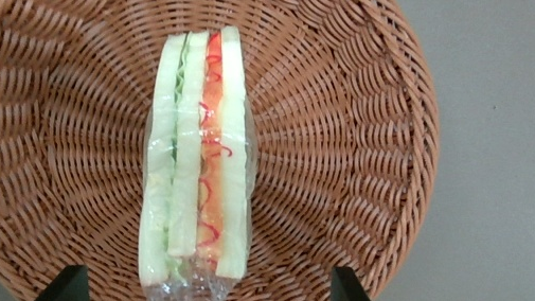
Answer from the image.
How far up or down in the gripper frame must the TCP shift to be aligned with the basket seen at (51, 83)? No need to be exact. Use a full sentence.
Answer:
In the wrist camera image, the vertical offset of the basket from the gripper's pointing line is 0.07 m up.
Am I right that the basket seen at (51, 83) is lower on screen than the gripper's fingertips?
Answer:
No.
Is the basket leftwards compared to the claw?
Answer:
Yes
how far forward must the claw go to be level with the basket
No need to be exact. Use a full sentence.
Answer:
Along the tool axis, the basket sits beyond the tool tip by 0.13 m.
